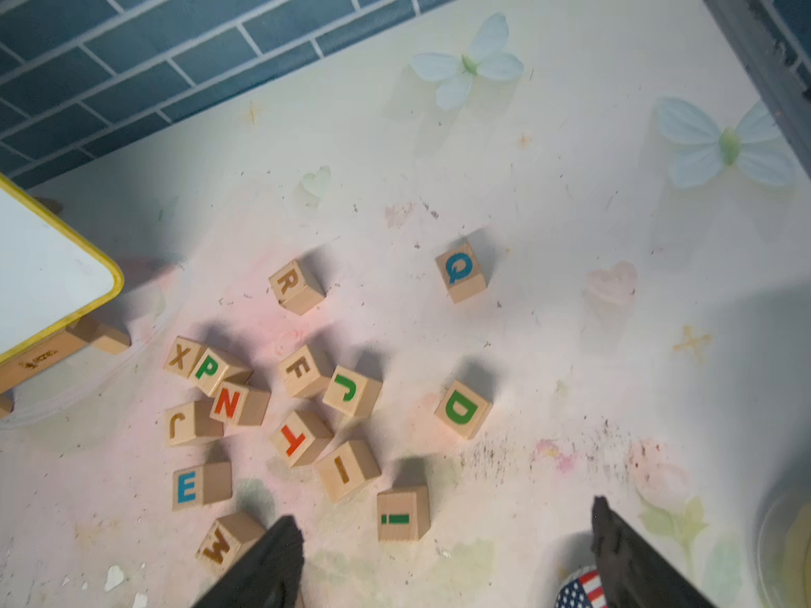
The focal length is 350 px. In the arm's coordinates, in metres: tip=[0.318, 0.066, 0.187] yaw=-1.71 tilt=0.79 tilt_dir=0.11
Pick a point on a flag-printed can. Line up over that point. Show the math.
Flag-printed can: at (581, 595)
Spot straight below the gripper: (498, 471)
Error right in the picture ~ 0.048 m
Error up in the picture ~ -0.060 m
Picture right, in the arm's axes = (cos(yaw), sin(yaw)) = (cos(-1.71), sin(-1.71)) = (-0.139, -0.990)
Picture up, in the arm's axes = (-sin(yaw), cos(yaw)) = (0.990, -0.139)
Move = error right * picture right + error up * picture up = 0.048 * (-0.139, -0.990) + (-0.060) * (0.990, -0.139) = (-0.066, -0.039) m
New position = tip + move = (0.318, 0.066) + (-0.066, -0.039) = (0.252, 0.027) m
Length of the move = sqrt((-0.066)**2 + (-0.039)**2) = 0.077 m
Lined up already (within 0.02 m)? 0.077 >= 0.02, so no
